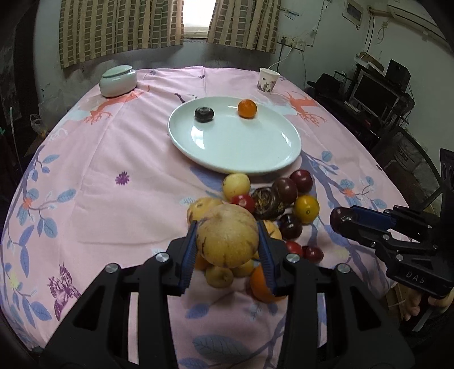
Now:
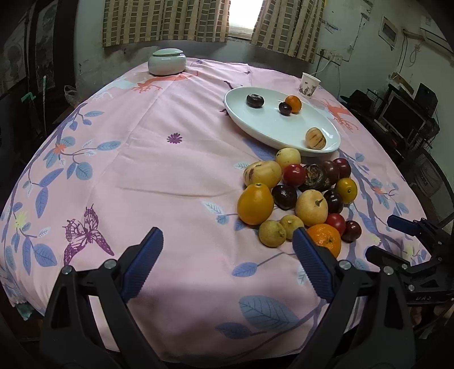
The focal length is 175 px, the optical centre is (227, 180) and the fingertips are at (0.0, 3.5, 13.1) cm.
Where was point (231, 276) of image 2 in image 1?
[184, 319]
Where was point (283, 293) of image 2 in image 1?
[235, 330]
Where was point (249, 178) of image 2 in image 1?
[189, 222]
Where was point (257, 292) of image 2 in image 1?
[209, 331]
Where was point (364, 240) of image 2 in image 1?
[329, 259]
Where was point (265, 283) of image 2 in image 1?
[216, 322]
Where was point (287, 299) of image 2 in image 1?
[239, 335]
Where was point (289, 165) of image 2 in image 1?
[236, 196]
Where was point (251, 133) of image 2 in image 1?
[196, 161]
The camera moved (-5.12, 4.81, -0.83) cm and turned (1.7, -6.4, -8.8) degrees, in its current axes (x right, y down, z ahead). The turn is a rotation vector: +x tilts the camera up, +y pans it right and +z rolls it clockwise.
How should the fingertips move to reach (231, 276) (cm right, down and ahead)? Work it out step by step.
Same point in image 1: (184, 319)
Lens distortion: too large to triangulate
Estimated depth ≈ 13.6 cm
Right of the camera ≈ 0.4 cm
Down from the camera ≈ 8.4 cm
From the fingertips = (right, down, depth) − fingertips = (0.4, 8.4, 13.6) − (0.0, 3.5, 13.1) = (0.4, 4.9, 0.5) cm
Would closing now pinch that exact spot? no
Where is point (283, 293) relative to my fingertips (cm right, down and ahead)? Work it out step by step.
Same point in image 1: (235, 330)
Lens distortion: too large to triangulate
Estimated depth ≈ 12.5 cm
Right of the camera ≈ 5.0 cm
Down from the camera ≈ 10.0 cm
From the fingertips = (right, down, depth) − fingertips = (5.0, 10.0, 12.5) − (0.0, 3.5, 13.1) = (5.0, 6.5, -0.6) cm
Would closing now pinch that exact spot? no
